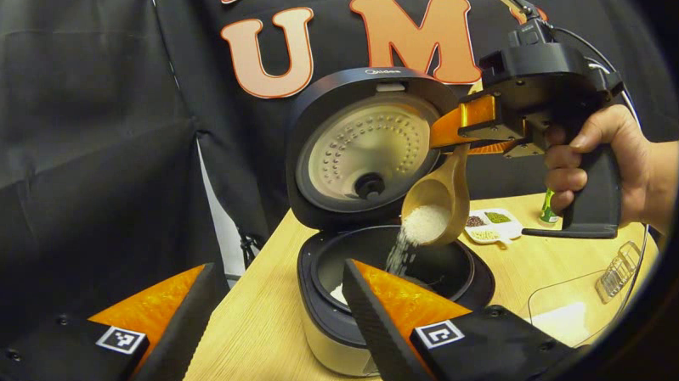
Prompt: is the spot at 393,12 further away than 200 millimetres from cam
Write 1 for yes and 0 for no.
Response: 1

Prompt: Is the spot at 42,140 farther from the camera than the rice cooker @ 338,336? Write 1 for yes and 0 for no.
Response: 1

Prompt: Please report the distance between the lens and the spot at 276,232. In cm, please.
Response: Around 71.5 centimetres.

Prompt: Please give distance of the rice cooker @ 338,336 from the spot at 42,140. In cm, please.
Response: The distance is about 68.8 centimetres.

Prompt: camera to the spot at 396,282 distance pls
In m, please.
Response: It's roughly 0.130 metres from the lens.

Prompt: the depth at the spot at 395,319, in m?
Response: I'd estimate 0.098 metres.

